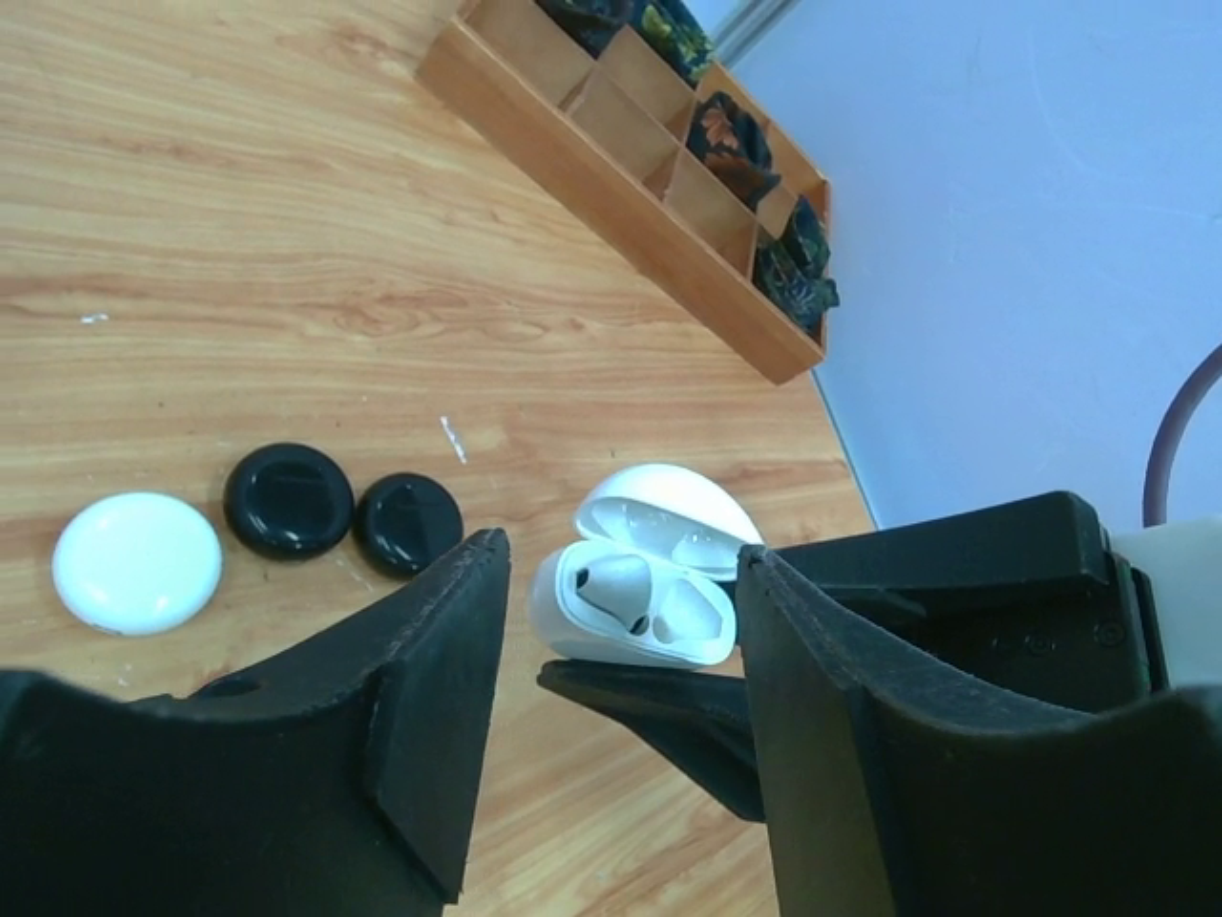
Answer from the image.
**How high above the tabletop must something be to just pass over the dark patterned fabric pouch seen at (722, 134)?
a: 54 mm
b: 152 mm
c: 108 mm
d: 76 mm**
d: 76 mm

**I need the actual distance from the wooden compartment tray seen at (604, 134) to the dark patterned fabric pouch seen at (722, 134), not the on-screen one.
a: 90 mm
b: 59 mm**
a: 90 mm

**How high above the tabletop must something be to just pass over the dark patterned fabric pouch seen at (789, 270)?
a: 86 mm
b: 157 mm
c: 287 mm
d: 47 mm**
a: 86 mm

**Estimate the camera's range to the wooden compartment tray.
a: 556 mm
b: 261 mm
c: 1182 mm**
a: 556 mm

